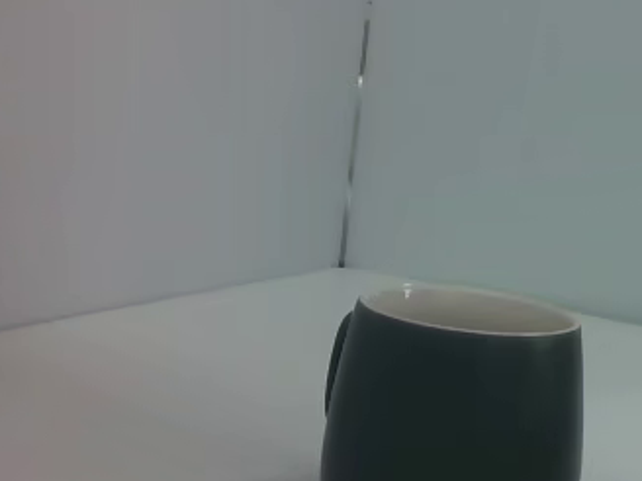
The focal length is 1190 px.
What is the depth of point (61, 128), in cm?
67.2
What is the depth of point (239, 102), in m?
0.834
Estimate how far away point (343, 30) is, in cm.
95.9
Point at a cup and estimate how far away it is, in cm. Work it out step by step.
Location: (453, 386)
Endpoints: (327, 427), (579, 443)
Size in the image = sqrt((579 - 327)^2 + (443 - 427)^2) = 253 px
Actual size ≈ 9.0 cm
Depth = focal length * actual size / size in the image = 1190 * 9.0 / 253 = 42.3 cm
